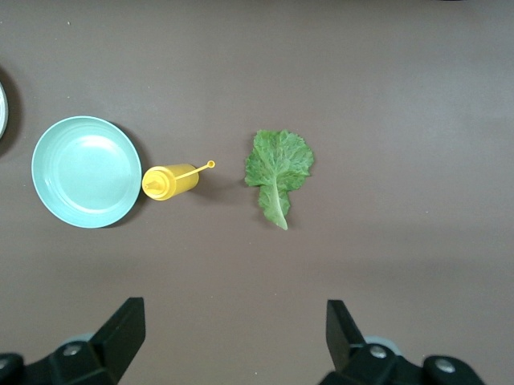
Input: Swinging the camera to the left, is the yellow squeeze bottle seen at (165, 182) lost from view later or earlier than the middle of the current shot?
Output: later
Input: To blur out the yellow squeeze bottle seen at (165, 182) for privacy, which half of the image should I blur, left or right?
Output: left
